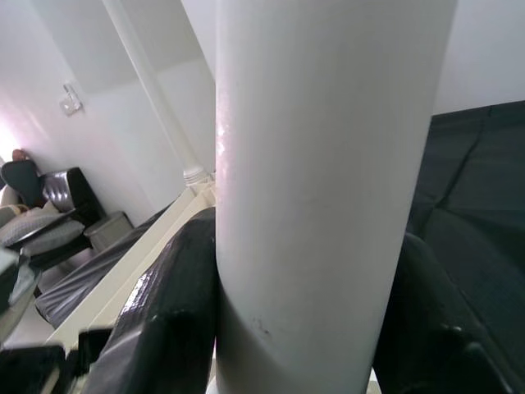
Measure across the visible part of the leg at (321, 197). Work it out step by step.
Physical span ~ 3.5 cm
Endpoints: (217, 197), (412, 197)
Apparent span = 412 - 217 = 195 px
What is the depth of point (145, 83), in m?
0.603
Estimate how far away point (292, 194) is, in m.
0.054
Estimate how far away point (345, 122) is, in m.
0.052
